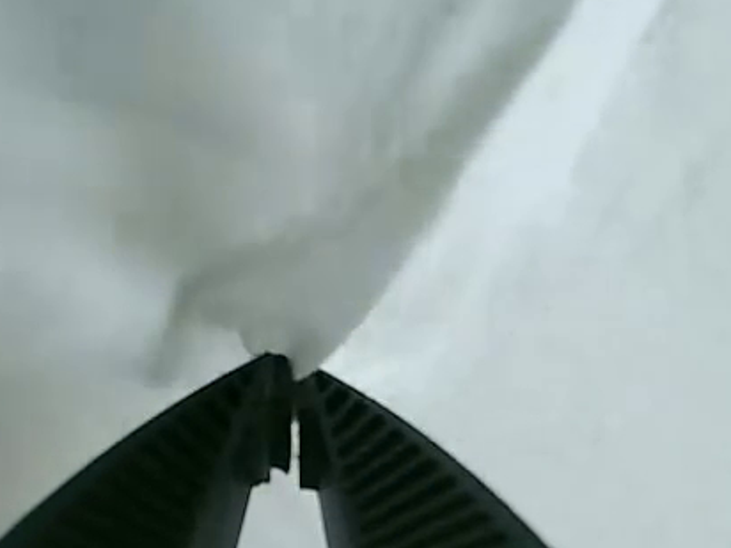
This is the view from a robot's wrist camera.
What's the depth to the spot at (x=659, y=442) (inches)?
7.2 inches
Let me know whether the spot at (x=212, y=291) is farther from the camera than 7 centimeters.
yes
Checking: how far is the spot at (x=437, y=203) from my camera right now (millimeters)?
161 millimeters
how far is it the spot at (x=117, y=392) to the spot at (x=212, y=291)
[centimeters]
3.4 centimeters
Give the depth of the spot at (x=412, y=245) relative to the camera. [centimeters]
16.4 centimeters
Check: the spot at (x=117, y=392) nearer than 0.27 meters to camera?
yes
